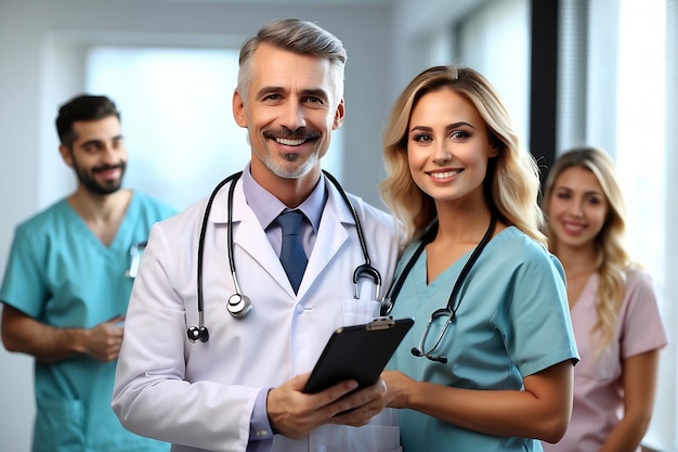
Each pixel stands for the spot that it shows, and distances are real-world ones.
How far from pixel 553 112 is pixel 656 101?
1.76ft

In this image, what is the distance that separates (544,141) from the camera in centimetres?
335

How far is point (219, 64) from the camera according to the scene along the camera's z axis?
583 cm

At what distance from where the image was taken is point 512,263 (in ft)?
5.45

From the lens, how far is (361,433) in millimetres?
1736

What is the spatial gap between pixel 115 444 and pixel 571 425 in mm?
1447

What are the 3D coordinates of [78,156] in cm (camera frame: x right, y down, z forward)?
(-91, -24, 297)

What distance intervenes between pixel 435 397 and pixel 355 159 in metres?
4.27

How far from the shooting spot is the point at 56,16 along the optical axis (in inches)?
214

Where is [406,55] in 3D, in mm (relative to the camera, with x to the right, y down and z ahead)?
(421, -1058, 5293)

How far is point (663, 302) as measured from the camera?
2.76 metres

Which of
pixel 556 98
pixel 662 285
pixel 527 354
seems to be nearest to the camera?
pixel 527 354

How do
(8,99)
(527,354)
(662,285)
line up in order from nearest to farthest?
(527,354)
(662,285)
(8,99)

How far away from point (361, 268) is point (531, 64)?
76.0 inches

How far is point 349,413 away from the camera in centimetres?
156

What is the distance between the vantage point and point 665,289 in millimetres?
2771

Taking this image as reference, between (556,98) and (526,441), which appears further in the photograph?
(556,98)

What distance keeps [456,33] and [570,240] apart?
2.77m

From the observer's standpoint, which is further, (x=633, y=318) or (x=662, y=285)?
(x=662, y=285)

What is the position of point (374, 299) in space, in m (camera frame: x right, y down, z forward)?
(0.07, 0.15, 1.79)

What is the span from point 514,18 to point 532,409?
111 inches

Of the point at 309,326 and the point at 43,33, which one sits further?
the point at 43,33

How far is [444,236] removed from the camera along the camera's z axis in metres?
1.84
